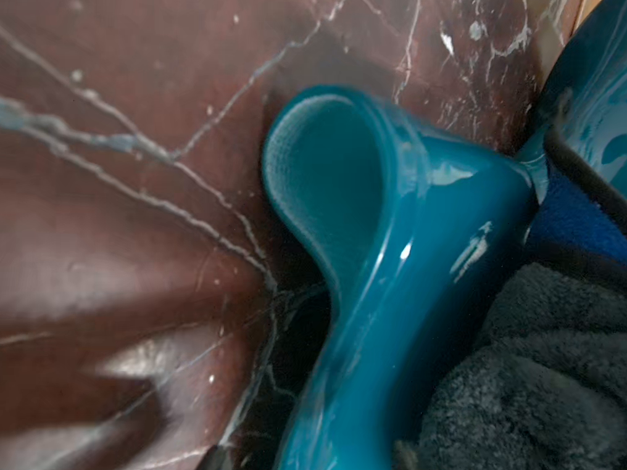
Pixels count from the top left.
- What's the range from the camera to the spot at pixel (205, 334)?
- Depth: 4.0 inches.
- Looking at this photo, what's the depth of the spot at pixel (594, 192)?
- Looks like 5.4 inches.
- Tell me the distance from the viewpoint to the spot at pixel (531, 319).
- Roughly 5.7 inches from the viewpoint.
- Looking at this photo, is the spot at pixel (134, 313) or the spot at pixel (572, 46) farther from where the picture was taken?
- I'd go with the spot at pixel (572, 46).
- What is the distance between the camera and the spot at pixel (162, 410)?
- About 3.8 inches.
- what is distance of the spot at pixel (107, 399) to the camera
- About 3.4 inches.
